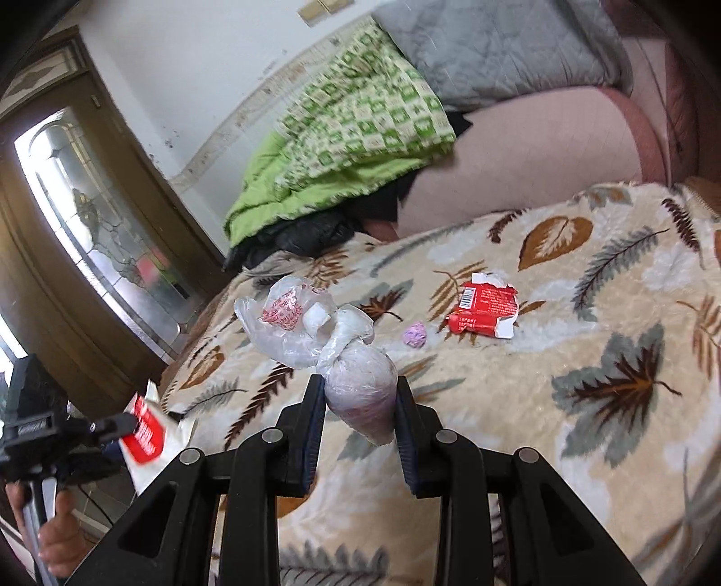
<question>Which of these is closer to the viewer: the surface at (146, 289) or the surface at (494, 313)?</question>
<answer>Of the surface at (146, 289) and the surface at (494, 313), the one in front from the camera's view is the surface at (494, 313).</answer>
<question>0.04 meters: is the surface at (422, 450) farther than that from the camera? (Y/N)</question>
<answer>Y</answer>
<question>please estimate depth for the surface at (370, 460)
Answer in meters.</question>
<answer>Along the camera's viewing axis, the surface at (370, 460) is 0.258 meters out.</answer>
<question>How far is the surface at (399, 121) from where the picture was taken (meters)?</question>
<answer>Seen from the camera, the surface at (399, 121) lies at a depth of 0.450 meters.</answer>
<question>Where along the depth axis is the surface at (238, 460), counting from the camera (meters)?</question>
<answer>The depth of the surface at (238, 460) is 0.065 meters.</answer>
